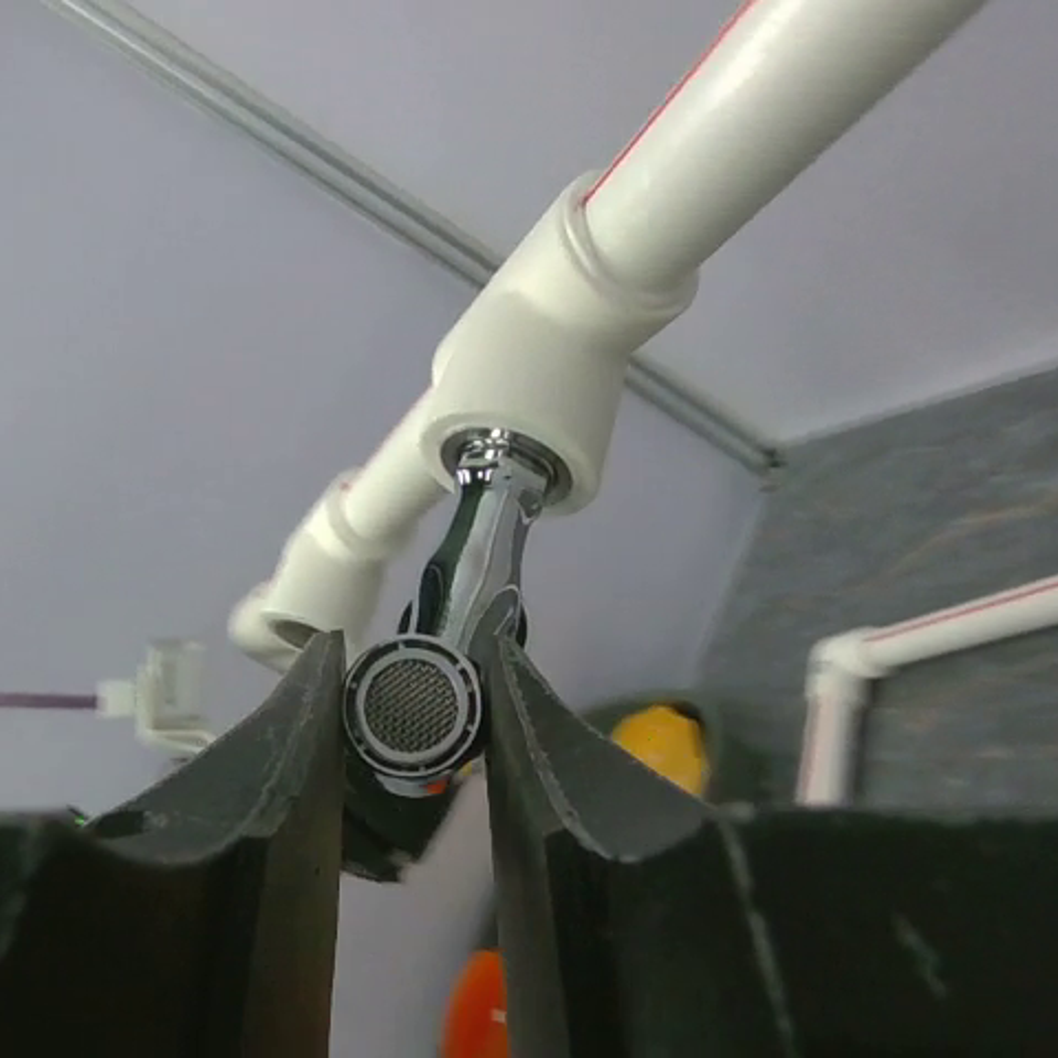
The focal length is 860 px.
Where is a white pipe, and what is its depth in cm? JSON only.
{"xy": [792, 71], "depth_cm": 12.2}
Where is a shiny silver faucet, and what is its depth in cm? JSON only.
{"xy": [415, 704], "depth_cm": 12.7}
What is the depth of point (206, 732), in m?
0.383
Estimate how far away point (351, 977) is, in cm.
73.6
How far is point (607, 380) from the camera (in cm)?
17.7
